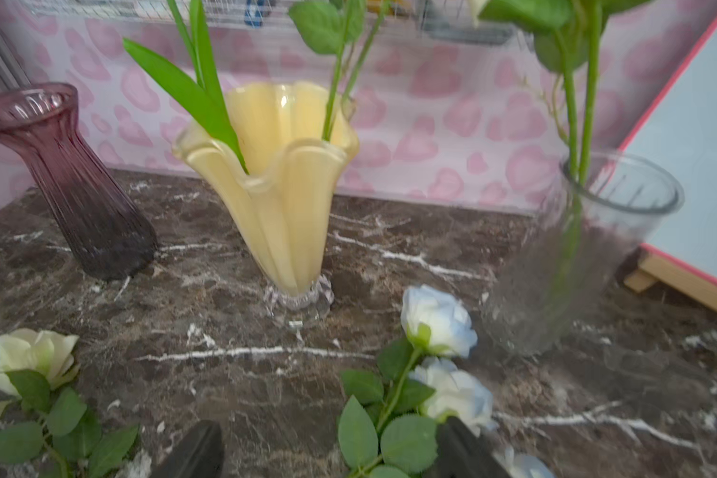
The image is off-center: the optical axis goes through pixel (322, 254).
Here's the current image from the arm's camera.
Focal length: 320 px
Tell me where the cream-yellow rose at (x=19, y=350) is, measured from the fingertips: x, y, z in millimetres, camera axes x right, y down, z forward. (-316, 41, 235)
camera frame is x right, y down, z forward. where is the marble, in millimetres? (324, 144, 318)
